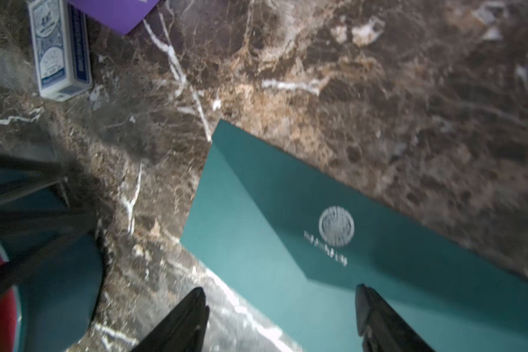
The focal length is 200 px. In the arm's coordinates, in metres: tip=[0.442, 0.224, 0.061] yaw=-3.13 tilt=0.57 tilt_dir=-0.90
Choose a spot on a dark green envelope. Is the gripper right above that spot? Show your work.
Dark green envelope: pixel (262, 210)
Going straight down, the gripper lands at: (303, 261)
Error right in the picture ≈ -0.032 m
Error up in the picture ≈ 0.030 m
Picture right, in the arm's axes = (cos(yaw), sin(yaw)) = (cos(-3.13), sin(-3.13)) = (-1.000, -0.012)
Picture up, in the arm's axes = (-sin(yaw), cos(yaw)) = (0.012, -1.000)
Move = error right × picture right + error up × picture up = -0.032 × (-1.000, -0.012) + 0.030 × (0.012, -1.000) = (0.032, -0.030) m
Target = tip + move = (0.442, 0.224) + (0.032, -0.030) = (0.474, 0.194) m
Distance to move = √(0.032² + (-0.030)²) = 0.044 m
Lined up (within 0.02 m)? 0.044 ≥ 0.02, so no
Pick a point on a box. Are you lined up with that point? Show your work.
Box: pixel (61, 59)
Going straight down, the gripper lands at: (303, 261)
Error right in the picture ≈ -0.242 m
Error up in the picture ≈ 0.161 m
Picture right, in the arm's axes = (cos(yaw), sin(yaw)) = (cos(-3.13), sin(-3.13)) = (-1.000, -0.012)
Picture up, in the arm's axes = (-sin(yaw), cos(yaw)) = (0.012, -1.000)
Move = error right × picture right + error up × picture up = -0.242 × (-1.000, -0.012) + 0.161 × (0.012, -1.000) = (0.244, -0.158) m
Target = tip + move = (0.442, 0.224) + (0.244, -0.158) = (0.686, 0.066) m
Distance to move = √(0.244² + (-0.158)²) = 0.291 m
Lined up (within 0.02 m)? 0.291 ≥ 0.02, so no
